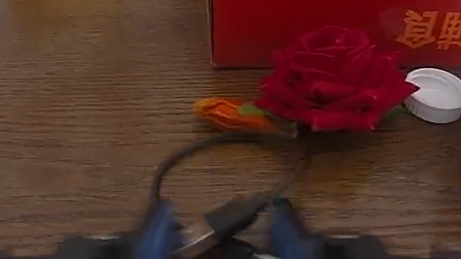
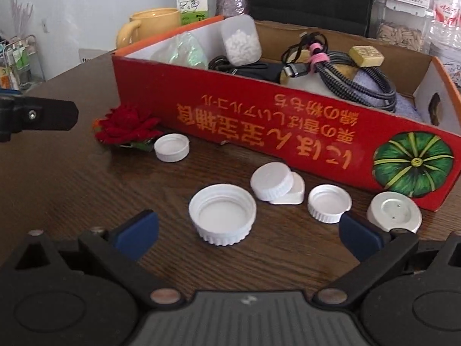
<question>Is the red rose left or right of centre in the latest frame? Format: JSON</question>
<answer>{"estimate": "left"}</answer>
